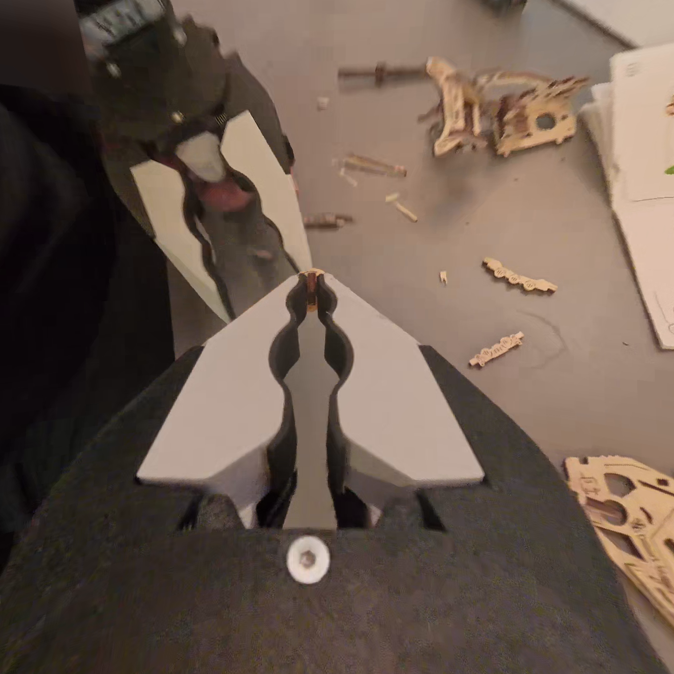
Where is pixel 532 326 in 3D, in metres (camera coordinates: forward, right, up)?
(0.206, 0.107, 0.007)

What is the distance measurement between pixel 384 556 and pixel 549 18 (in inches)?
16.35

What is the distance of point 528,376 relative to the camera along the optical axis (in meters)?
0.197

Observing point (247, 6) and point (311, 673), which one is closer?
point (311, 673)

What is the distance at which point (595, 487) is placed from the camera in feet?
0.557

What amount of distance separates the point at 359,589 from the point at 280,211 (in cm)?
18.0

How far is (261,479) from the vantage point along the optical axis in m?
0.071

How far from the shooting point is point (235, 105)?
184 mm

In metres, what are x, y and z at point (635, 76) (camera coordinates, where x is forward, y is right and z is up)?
(0.206, 0.169, 0.149)

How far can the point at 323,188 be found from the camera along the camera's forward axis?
0.925 feet

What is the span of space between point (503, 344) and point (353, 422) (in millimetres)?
153

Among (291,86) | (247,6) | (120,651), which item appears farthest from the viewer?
(247,6)

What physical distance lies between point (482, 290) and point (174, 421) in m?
0.196

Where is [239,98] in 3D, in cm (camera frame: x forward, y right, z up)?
(18.4, -5.4, 13.1)

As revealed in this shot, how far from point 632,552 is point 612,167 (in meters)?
0.200

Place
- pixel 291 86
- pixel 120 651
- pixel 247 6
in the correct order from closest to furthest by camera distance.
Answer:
1. pixel 120 651
2. pixel 291 86
3. pixel 247 6

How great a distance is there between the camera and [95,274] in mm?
303

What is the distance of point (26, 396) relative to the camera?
0.263 meters

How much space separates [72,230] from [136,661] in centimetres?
33.0

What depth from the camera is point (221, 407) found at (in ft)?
0.250

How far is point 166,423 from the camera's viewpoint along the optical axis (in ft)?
0.237

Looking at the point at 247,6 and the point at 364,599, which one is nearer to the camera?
the point at 364,599
